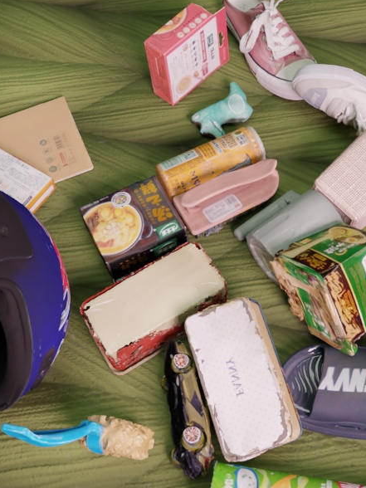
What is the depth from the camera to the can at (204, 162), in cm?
105.1
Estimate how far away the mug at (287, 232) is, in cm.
98.5
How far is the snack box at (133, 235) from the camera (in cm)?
100.4
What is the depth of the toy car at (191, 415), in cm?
86.2
